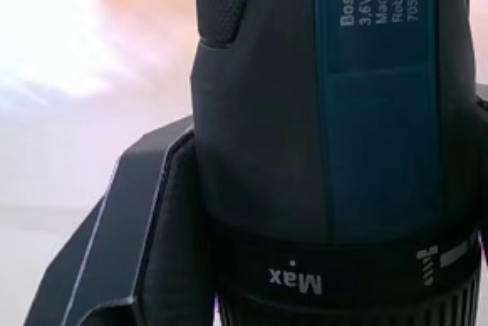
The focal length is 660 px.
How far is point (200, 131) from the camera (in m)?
0.079
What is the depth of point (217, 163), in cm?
7.8
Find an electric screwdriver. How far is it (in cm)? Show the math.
Position in the image: (332, 81)
Edges: (198, 48), (469, 40)
Apparent size = √((469 - 198)² + (48 - 40)²) = 271 px
True size ≈ 3.1 cm
Depth = focal length × true size / apparent size = 660 × 3.1 / 271 = 7.5 cm
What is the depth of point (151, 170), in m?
0.076
